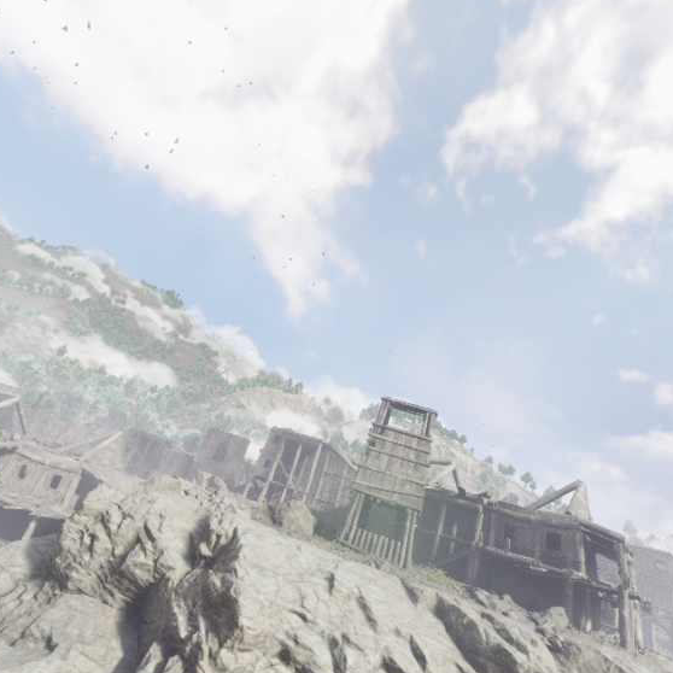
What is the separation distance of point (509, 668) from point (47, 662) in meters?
13.2

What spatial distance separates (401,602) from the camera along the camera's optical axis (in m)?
12.5

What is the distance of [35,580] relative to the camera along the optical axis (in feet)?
43.9

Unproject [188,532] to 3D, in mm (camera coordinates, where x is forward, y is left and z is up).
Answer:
(13768, 5481, -7410)

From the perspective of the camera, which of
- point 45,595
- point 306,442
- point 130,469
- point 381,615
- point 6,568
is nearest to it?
point 381,615

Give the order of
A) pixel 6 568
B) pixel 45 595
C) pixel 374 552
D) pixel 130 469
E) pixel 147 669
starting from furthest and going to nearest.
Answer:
pixel 130 469 > pixel 374 552 > pixel 6 568 > pixel 45 595 > pixel 147 669

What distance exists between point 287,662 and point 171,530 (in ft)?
20.6

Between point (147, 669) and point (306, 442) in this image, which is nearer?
point (147, 669)

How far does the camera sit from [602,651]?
41.6 feet

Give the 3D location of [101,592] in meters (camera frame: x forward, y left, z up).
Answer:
(12.54, 8.03, -8.90)

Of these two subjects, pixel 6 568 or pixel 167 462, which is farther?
pixel 167 462

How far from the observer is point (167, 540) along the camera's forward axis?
13096 mm

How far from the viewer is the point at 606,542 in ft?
73.2

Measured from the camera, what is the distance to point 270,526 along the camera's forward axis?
16.0 meters

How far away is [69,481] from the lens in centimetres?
2635

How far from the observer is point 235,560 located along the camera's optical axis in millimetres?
11330

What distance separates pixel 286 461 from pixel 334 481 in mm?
6278

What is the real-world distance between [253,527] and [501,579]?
56.2ft

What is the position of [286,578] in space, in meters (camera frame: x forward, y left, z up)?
(11.58, 1.57, -7.69)

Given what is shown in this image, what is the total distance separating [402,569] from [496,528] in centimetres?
1073

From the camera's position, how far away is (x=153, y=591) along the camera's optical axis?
12.2 meters

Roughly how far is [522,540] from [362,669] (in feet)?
56.4

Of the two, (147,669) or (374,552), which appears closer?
(147,669)
